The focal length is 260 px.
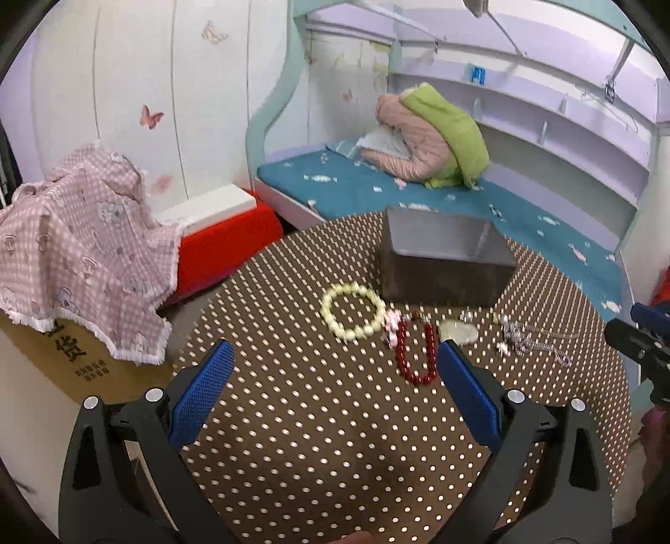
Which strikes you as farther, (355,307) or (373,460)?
(355,307)

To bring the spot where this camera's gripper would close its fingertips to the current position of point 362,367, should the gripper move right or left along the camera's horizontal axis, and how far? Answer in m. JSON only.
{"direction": "right", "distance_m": 0.024}

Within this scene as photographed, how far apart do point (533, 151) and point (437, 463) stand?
167.9 centimetres

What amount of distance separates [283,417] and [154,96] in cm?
133.6

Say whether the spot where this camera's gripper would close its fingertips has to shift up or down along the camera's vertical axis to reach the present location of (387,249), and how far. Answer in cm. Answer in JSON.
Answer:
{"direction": "up", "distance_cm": 5.5}

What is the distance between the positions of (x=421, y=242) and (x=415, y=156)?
1128mm

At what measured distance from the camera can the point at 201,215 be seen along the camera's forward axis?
102.6 cm

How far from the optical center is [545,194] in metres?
1.124

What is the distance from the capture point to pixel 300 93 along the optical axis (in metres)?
1.237

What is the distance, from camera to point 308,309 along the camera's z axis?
0.852ft

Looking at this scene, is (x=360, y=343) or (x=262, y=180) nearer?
(x=360, y=343)

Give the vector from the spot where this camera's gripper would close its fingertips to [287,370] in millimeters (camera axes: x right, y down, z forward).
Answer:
(-41, 52, 75)

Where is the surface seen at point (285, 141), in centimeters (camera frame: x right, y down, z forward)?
(-29.4, -75.7, 137.1)

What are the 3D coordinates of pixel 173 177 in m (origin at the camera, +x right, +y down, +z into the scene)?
(-0.820, -0.465, 1.054)

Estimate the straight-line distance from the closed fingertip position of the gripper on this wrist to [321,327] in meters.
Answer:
0.114

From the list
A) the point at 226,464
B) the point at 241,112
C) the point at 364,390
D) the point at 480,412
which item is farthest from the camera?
the point at 241,112

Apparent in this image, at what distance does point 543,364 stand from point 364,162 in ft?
4.699

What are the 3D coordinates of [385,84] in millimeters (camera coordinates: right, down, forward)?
(379, -1403, 1557)

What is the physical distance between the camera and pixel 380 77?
149.0 cm

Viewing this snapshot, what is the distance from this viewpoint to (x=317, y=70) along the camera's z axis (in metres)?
1.196

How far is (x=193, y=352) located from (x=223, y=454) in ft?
0.340

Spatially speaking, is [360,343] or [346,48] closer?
[360,343]

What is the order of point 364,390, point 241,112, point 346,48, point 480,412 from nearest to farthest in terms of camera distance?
point 480,412, point 364,390, point 241,112, point 346,48

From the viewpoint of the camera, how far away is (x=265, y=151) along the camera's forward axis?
1.325m

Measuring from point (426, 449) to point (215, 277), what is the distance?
117.8 centimetres

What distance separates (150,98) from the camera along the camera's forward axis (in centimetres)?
74.6

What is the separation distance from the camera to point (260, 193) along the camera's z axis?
53.16 inches
